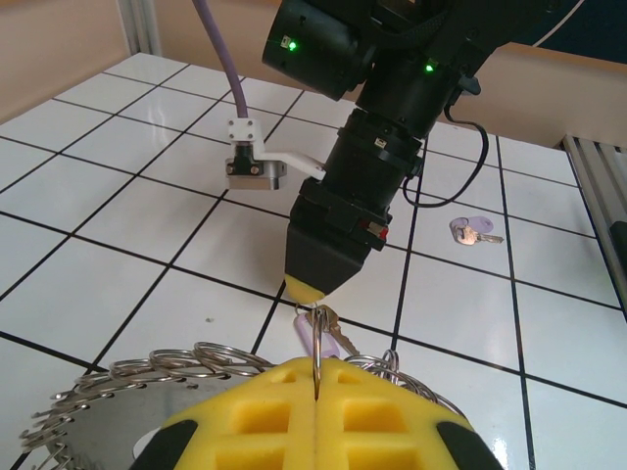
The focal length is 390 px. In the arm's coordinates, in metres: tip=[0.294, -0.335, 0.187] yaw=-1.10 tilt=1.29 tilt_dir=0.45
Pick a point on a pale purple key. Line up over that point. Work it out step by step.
Pale purple key: at (329, 348)
Spot straight below the gripper: below the image
Error right in the image: about 0.027 m
Error up in the image: about 0.114 m
Image right, in the arm's axes = (cos(yaw), sin(yaw)) = (cos(-1.10), sin(-1.10)) = (0.454, -0.891)
Image up, in the arm's axes = (-sin(yaw), cos(yaw)) = (0.891, 0.454)
Move = error right * image right + error up * image up = 0.027 * (0.454, -0.891) + 0.114 * (0.891, 0.454) = (0.114, 0.028) m
New position = tip + move = (0.294, -0.335) + (0.114, 0.028) = (0.408, -0.307) m
Length of the move = sqrt(0.114^2 + 0.028^2) = 0.117 m
Lined up already (within 0.02 m)? 0.117 >= 0.02, so no
